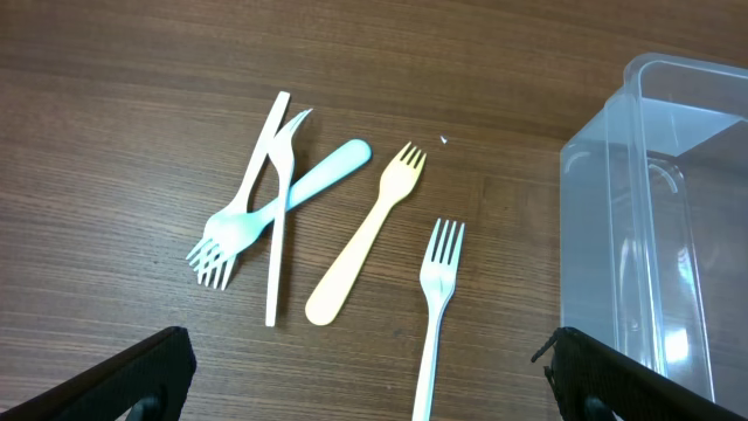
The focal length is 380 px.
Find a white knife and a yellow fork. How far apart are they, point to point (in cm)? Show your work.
White knife: pixel (275, 275), depth ≈ 26.6 cm
Yellow fork: pixel (368, 244), depth ≈ 28.3 cm
Gap across the image ≈ 6.8 cm
Depth gap = 28.3 - 26.6 = 1.7 cm
Straight-line distance = √(gap across the image² + depth gap²) = √(6.8² + 1.7²) = 7.0 cm
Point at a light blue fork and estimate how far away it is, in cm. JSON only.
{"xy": [327, 170], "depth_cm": 29.4}
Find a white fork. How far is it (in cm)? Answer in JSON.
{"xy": [435, 305], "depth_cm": 27.2}
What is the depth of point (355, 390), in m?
0.252
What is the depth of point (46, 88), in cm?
30.4
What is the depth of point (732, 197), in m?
0.327
